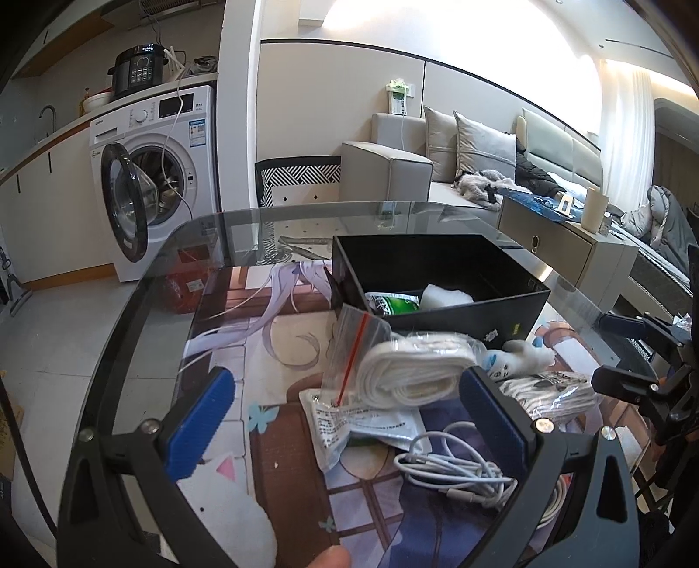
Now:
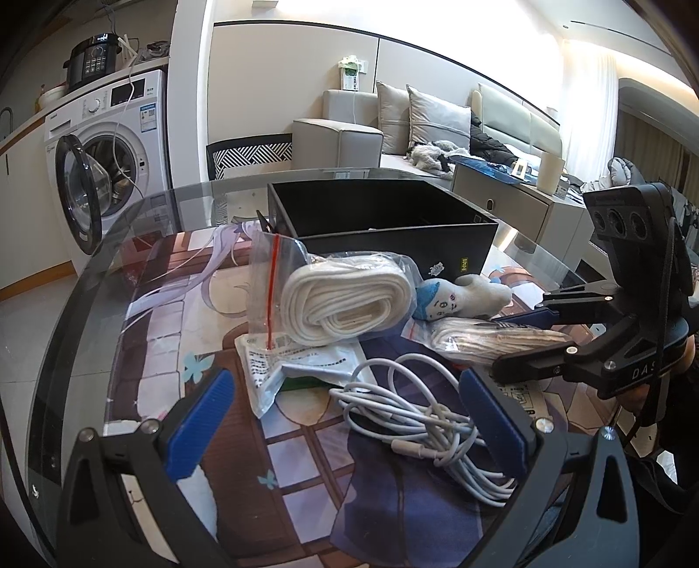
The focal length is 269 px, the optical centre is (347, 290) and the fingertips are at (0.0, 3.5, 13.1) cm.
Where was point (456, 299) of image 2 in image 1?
[508, 368]
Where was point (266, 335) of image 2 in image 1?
[335, 395]
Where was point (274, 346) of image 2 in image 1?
[338, 404]
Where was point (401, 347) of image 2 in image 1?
[455, 412]
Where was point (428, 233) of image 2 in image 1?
[491, 306]
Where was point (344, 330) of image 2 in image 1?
[411, 399]
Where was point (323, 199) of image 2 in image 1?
[387, 253]
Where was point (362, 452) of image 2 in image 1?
[411, 503]
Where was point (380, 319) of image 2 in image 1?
[445, 392]
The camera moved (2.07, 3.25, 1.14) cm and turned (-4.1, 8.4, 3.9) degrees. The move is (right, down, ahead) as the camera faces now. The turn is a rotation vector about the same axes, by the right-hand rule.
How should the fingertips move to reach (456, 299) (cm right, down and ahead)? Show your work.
Match in image 1: (508, 368)
Lens distortion: too large to triangulate
Depth by eye ≈ 19.1 cm
Right of the camera ≈ 8.2 cm
Down from the camera ≈ 0.6 cm
From the fingertips = (right, down, depth) − fingertips = (8.2, 0.6, 19.1) − (0.0, 3.5, 13.1) = (8.2, -2.9, 6.0) cm
Between the fingers? no
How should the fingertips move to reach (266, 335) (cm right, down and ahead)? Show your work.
Match in image 1: (335, 395)
Lens distortion: too large to triangulate
Depth by eye ≈ 16.3 cm
Right of the camera ≈ -5.1 cm
Down from the camera ≈ 2.9 cm
From the fingertips = (right, down, depth) − fingertips = (-5.1, 2.9, 16.3) − (0.0, 3.5, 13.1) = (-5.1, -0.6, 3.2) cm
Between the fingers? no
